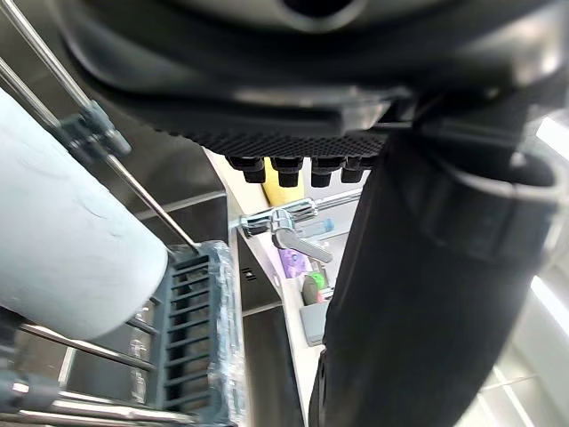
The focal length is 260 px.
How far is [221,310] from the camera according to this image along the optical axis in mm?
266

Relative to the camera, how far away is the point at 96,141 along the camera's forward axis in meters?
0.184

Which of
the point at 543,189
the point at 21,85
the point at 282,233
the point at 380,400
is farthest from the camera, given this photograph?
the point at 282,233

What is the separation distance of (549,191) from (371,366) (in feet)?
0.156

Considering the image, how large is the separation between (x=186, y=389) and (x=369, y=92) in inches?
10.37

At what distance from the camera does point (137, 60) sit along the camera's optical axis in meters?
0.042

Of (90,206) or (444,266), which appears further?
(90,206)

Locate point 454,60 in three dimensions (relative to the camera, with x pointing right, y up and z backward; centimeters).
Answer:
(2.2, 2.4, -3.7)

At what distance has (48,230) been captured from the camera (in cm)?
11.8

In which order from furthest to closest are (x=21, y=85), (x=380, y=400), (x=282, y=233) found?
(x=282, y=233), (x=21, y=85), (x=380, y=400)

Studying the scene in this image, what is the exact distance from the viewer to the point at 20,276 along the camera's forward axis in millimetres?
112

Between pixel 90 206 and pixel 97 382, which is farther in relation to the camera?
pixel 97 382

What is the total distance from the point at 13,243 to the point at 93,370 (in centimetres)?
11.5

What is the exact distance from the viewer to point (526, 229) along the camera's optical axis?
0.042 meters

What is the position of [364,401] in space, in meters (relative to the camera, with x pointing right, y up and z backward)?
(0.016, -0.042, -0.064)

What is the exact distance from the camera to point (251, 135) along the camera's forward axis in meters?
0.061

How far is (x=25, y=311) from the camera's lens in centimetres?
12.1

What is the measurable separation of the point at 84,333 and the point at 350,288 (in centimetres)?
15.5

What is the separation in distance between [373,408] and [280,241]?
1.437 feet

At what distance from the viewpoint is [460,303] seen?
1.92 inches

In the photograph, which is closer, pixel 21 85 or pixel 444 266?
pixel 444 266

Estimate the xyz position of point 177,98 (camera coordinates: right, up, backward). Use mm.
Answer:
(-22, 23, -47)

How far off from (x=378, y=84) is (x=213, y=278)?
0.896 ft
